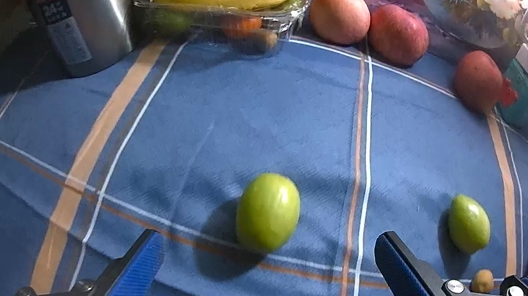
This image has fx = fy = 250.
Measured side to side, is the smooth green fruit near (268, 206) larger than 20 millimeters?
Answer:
Yes
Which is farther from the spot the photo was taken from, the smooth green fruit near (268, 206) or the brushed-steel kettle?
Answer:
The brushed-steel kettle
